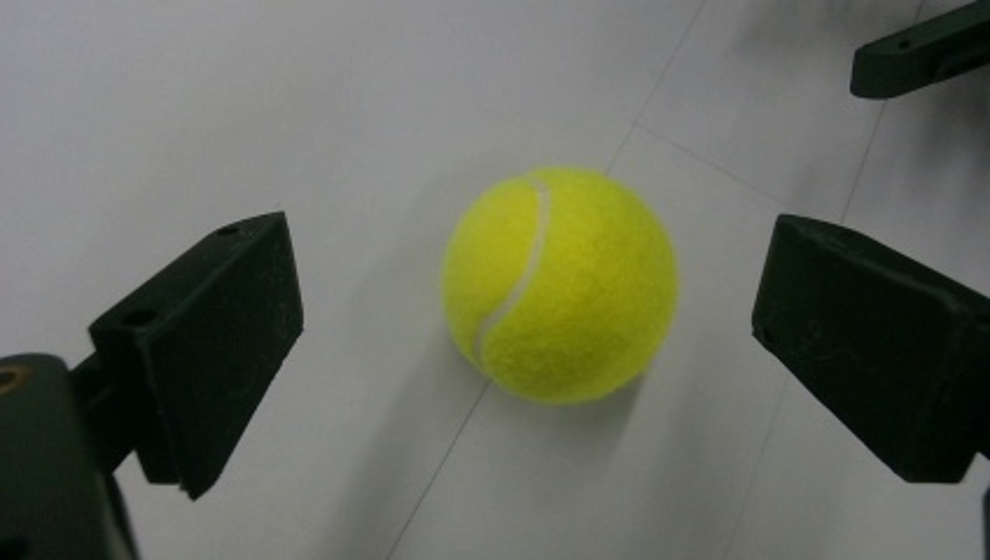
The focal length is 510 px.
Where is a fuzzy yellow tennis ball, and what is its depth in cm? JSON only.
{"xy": [559, 267], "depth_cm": 11.7}
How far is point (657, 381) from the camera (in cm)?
17.5
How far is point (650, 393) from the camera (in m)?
0.173
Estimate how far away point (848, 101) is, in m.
0.225
